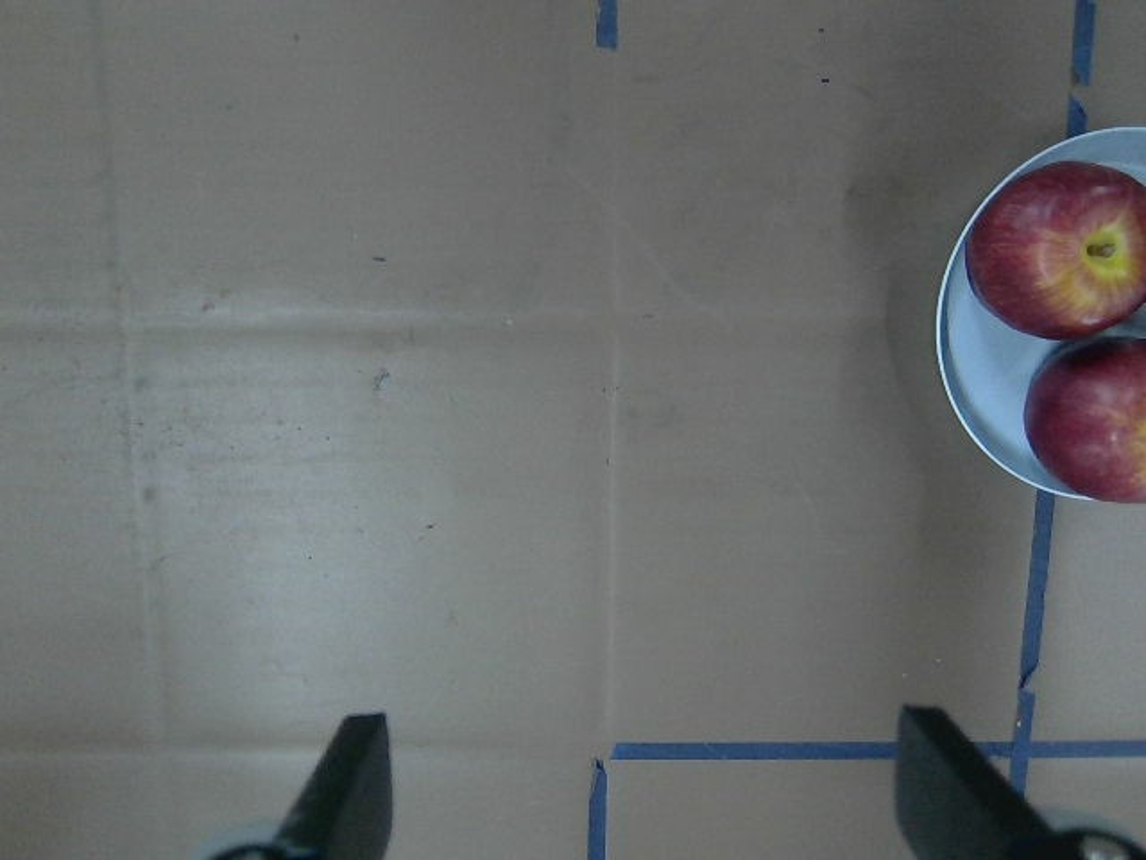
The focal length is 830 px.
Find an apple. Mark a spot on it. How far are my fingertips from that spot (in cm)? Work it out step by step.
Where the fingertips would meet: pixel (638, 732), depth ≈ 16.0 cm
Apple: pixel (1057, 246), depth ≈ 35.5 cm
Ahead = object depth - fingertip depth = 35.5 - 16.0 = 19.5 cm
Right of the fingertips ≈ 19.4 cm
Down from the fingertips ≈ -13.8 cm
Total distance = √(ahead² + right² + down²) = √(19.5² + 19.4² + (-13.8)²) = 30.8 cm
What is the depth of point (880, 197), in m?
0.420
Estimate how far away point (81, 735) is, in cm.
46.0
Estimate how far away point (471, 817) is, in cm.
47.1
